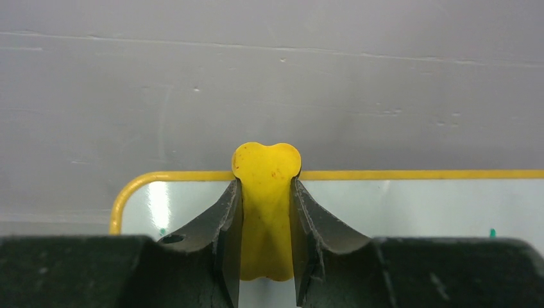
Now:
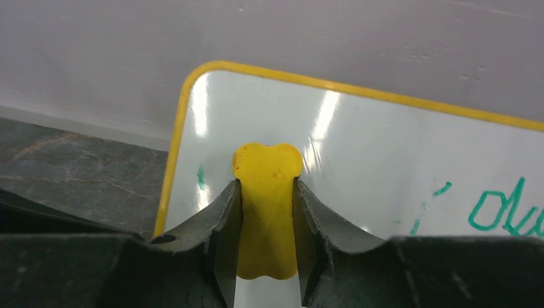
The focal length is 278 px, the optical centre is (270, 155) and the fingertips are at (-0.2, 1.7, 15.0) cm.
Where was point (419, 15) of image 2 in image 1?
[386, 74]
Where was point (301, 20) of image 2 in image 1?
[263, 92]
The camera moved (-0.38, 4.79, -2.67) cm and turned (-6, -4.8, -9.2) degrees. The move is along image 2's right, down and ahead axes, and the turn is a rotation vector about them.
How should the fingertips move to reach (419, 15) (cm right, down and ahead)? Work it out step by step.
Same point in image 1: (386, 74)
Lens distortion: small
Without the rotation = (386, 74) rotated by (6, 4.8, 9.2) degrees = (434, 61)
Disparity in y = 61 - 15 = 46 px
Pixels from centre = 61 - 155 = -94 px
Depth = (focal length * move down - pixels from centre * move ahead) / disparity = (278 * 4.79 - (-94) * (-2.67)) / 46 = (1331.62 - 250.98) / 46 = 1080.64 / 46 = 23.5 cm
Right of the camera: about 12.8 cm
Down from the camera: about -11.9 cm
Offset = (right, down, depth) - fingertips = (12.8, -11.9, 23.5) - (-0.2, 1.7, 15.0) = (13.0, -13.6, 8.5) cm
Would closing now pinch that exact spot? no
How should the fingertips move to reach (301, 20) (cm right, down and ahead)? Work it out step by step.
Same point in image 1: (263, 92)
Lens distortion: small
Without the rotation = (263, 92) rotated by (6, 4.8, 9.2) degrees = (299, 62)
Disparity in y = 62 - 20 = 42 px
Pixels from centre = 62 - 155 = -93 px
Depth = (focal length * move down - pixels from centre * move ahead) / disparity = (278 * 4.79 - (-93) * (-2.67)) / 42 = (1331.62 - 248.31) / 42 = 1083.31 / 42 = 25.8 cm
Right of the camera = (x - centre x) * depth / focal length = (301 - 270) * 25.8 / 278 = 2.9 cm
Down from the camera = (y - centre y) * depth / focal length = (20 - 155) * 25.8 / 278 = -12.5 cm
Offset = (right, down, depth) - fingertips = (2.9, -12.5, 25.8) - (-0.2, 1.7, 15.0) = (3.1, -14.2, 10.8) cm
Would closing now pinch that exact spot? no
